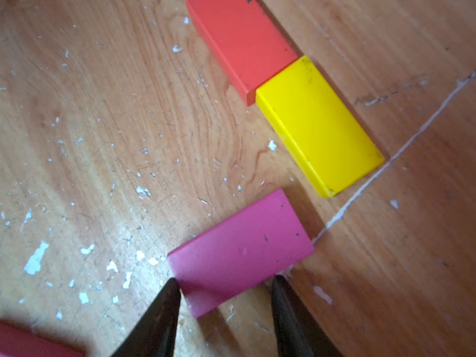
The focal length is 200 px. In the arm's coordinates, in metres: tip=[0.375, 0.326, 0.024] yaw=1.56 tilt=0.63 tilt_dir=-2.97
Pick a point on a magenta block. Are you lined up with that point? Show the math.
Magenta block: at (240, 250)
Going straight down, the gripper lands at: (228, 289)
Offset right in the picture: about 0.007 m
Offset up in the picture: about 0.018 m
Picture right, in the arm's axes = (cos(yaw), sin(yaw)) = (cos(1.56), sin(1.56)) = (0.011, 1.000)
Picture up, in the arm's axes = (-sin(yaw), cos(yaw)) = (-1.000, 0.011)
Move = offset right * picture right + offset up * picture up = 0.007 * (0.011, 1.000) + 0.018 * (-1.000, 0.011) = (-0.018, 0.007) m
New position = tip + move = (0.375, 0.326) + (-0.018, 0.007) = (0.357, 0.333) m
Distance to move = sqrt((-0.018)^2 + 0.007^2) = 0.019 m
Lined up (within 0.02 m)? 0.019 < 0.02, so yes
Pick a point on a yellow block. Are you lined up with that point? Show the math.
Yellow block: at (314, 124)
Going straight down, the gripper lands at: (228, 289)
Offset right in the picture: about 0.041 m
Offset up in the picture: about 0.071 m
Picture right, in the arm's axes = (cos(yaw), sin(yaw)) = (cos(1.56), sin(1.56)) = (0.011, 1.000)
Picture up, in the arm's axes = (-sin(yaw), cos(yaw)) = (-1.000, 0.011)
Move = offset right * picture right + offset up * picture up = 0.041 * (0.011, 1.000) + 0.071 * (-1.000, 0.011) = (-0.071, 0.042) m
New position = tip + move = (0.375, 0.326) + (-0.071, 0.042) = (0.304, 0.368) m
Distance to move = sqrt((-0.071)^2 + 0.042^2) = 0.082 m
Lined up (within 0.02 m)? 0.082 >= 0.02, so no
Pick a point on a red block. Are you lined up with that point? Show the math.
Red block: at (240, 42)
Going straight down, the gripper lands at: (228, 289)
Offset right in the picture: about 0.007 m
Offset up in the picture: about 0.115 m
Picture right, in the arm's axes = (cos(yaw), sin(yaw)) = (cos(1.56), sin(1.56)) = (0.011, 1.000)
Picture up, in the arm's axes = (-sin(yaw), cos(yaw)) = (-1.000, 0.011)
Move = offset right * picture right + offset up * picture up = 0.007 * (0.011, 1.000) + 0.115 * (-1.000, 0.011) = (-0.115, 0.008) m
New position = tip + move = (0.375, 0.326) + (-0.115, 0.008) = (0.260, 0.334) m
Distance to move = sqrt((-0.115)^2 + 0.008^2) = 0.115 m
Lined up (within 0.02 m)? 0.115 >= 0.02, so no
